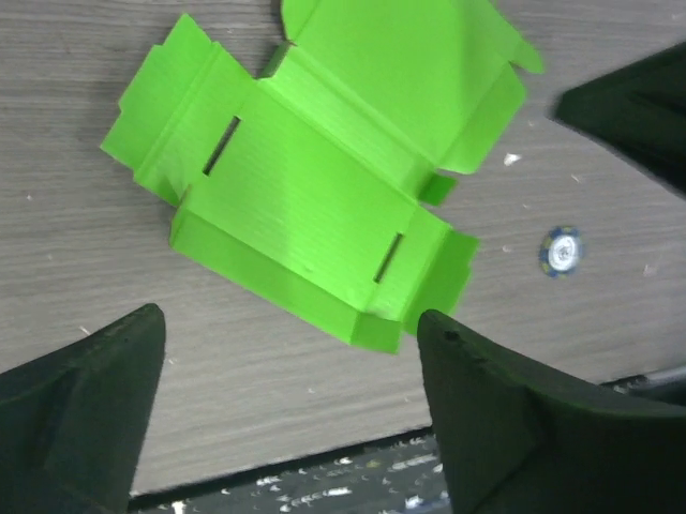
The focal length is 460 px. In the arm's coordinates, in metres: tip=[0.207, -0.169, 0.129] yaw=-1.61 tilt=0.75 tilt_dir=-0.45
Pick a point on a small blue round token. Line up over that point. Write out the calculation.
Small blue round token: pixel (563, 246)
Where the gripper would land: (225, 259)
Error right in the image ≈ 0.257 m
Error up in the image ≈ -0.011 m, ignoring height (the point only appears above the landing spot because of the viewpoint)
Image right, in the arm's axes = (cos(yaw), sin(yaw)) = (cos(-1.61), sin(-1.61)) = (-0.039, -0.999)
Image up, in the arm's axes = (-sin(yaw), cos(yaw)) = (0.999, -0.039)
Move = error right * image right + error up * image up = 0.257 * (-0.039, -0.999) + (-0.011) * (0.999, -0.039) = (-0.021, -0.256) m
New position = tip + move = (0.207, -0.169) + (-0.021, -0.256) = (0.186, -0.425) m
Length of the move = sqrt((-0.021)^2 + (-0.256)^2) = 0.257 m
Already lined up (within 0.02 m)? 0.257 >= 0.02, so no
